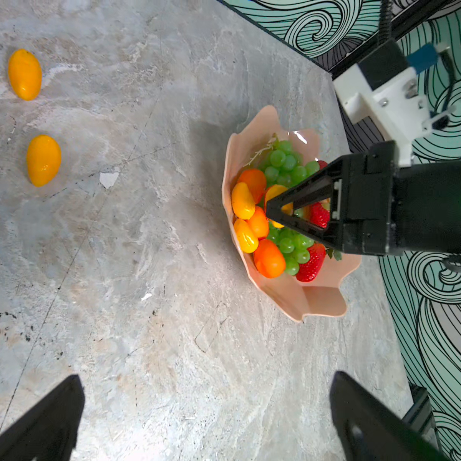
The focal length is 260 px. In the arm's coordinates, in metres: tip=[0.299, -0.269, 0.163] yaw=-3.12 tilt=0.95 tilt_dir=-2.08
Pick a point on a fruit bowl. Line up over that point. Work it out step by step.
Fruit bowl: at (314, 298)
Spot straight below the gripper: (100, 350)
Error right in the image ≈ 0.231 m
Error up in the image ≈ 0.046 m
Image right, in the arm's axes = (cos(yaw), sin(yaw)) = (cos(-3.12), sin(-3.12)) = (-1.000, -0.022)
Image up, in the arm's axes = (-sin(yaw), cos(yaw)) = (0.022, -1.000)
Move = error right × image right + error up × image up = 0.231 × (-1.000, -0.022) + 0.046 × (0.022, -1.000) = (-0.230, -0.051) m
Goal = tip + move = (0.299, -0.269) + (-0.230, -0.051) = (0.069, -0.320) m
Length of the move = √((-0.230)² + (-0.051)²) = 0.236 m
Lined up before moving (within 0.02 m)? 0.236 ≥ 0.02, so no
